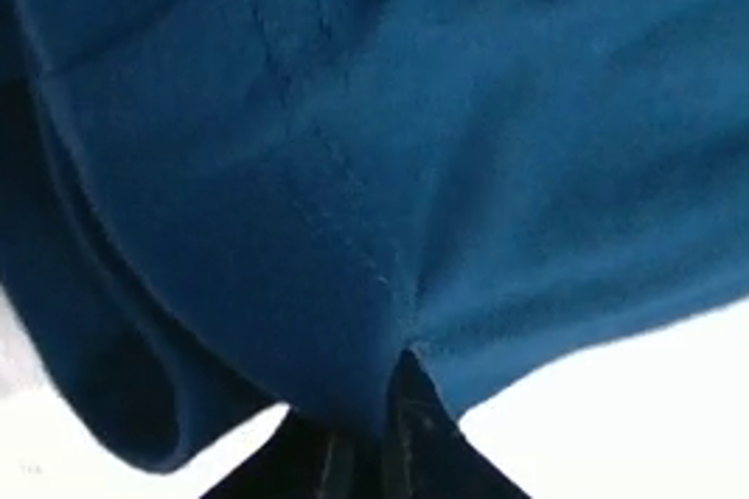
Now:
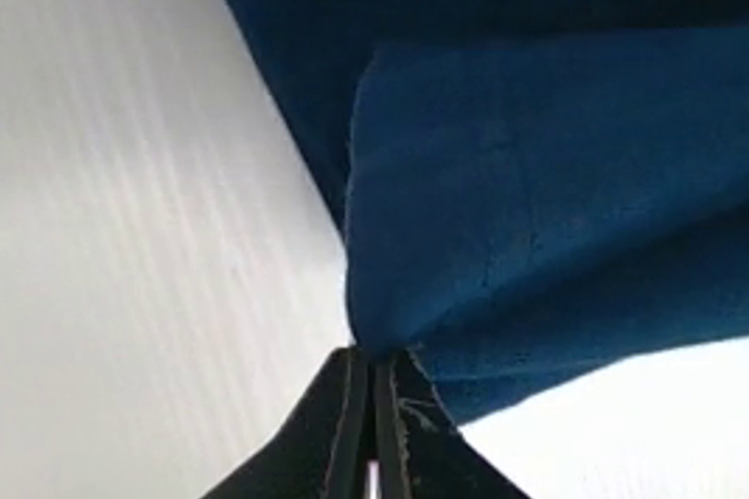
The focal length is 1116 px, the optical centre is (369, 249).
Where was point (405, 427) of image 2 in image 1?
on the gripper
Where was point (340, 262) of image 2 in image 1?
out of view
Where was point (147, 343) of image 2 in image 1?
out of view
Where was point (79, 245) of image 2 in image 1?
out of view
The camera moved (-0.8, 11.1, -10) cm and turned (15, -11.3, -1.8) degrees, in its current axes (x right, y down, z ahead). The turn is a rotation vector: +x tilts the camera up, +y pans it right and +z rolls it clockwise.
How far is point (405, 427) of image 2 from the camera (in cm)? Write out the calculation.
In image 1: it moves with the camera, so can't triangulate
Depth by eye ≈ 11.2 cm
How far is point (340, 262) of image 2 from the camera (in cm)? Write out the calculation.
In image 1: out of view, so can't triangulate
Depth by eye ≈ 28.4 cm
